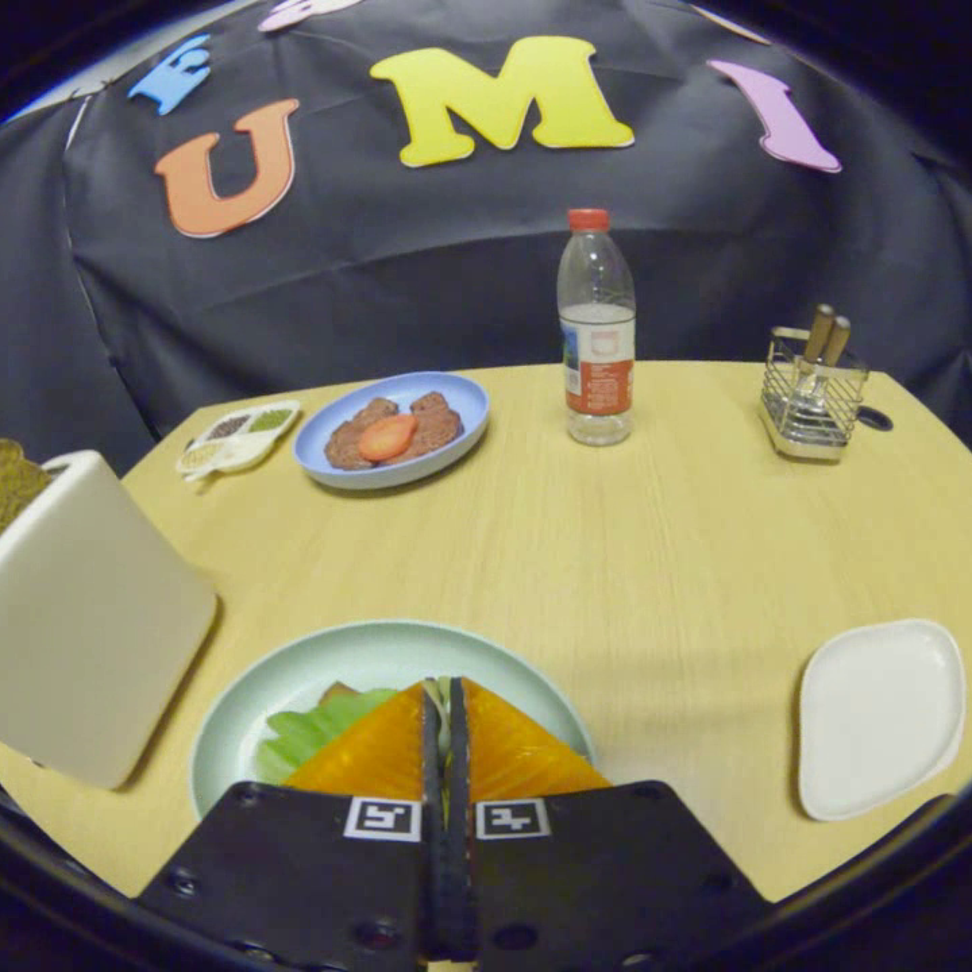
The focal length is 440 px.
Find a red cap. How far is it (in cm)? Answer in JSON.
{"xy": [586, 220], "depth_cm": 25.4}
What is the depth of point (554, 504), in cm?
33.5
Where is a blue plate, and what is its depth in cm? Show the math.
Pixel: (467, 400)
Opposite edges: (300, 463), (488, 400)
Span in pixels = sqrt((488 - 300)^2 + (463 - 400)^2) = 198 px
Physical span: about 21.3 cm
Depth = focal length * physical span / span in pixels = 440 * 21.3 / 198 = 47.3 cm
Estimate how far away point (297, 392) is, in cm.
64.0
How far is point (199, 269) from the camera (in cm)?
59.6
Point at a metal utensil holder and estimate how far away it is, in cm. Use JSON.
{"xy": [809, 413], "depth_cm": 29.6}
